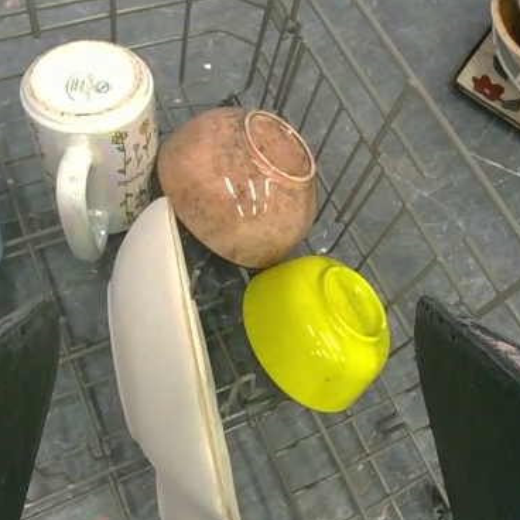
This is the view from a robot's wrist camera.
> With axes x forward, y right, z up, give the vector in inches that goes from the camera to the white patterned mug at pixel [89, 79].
(15.8, -4.0, 4.1)
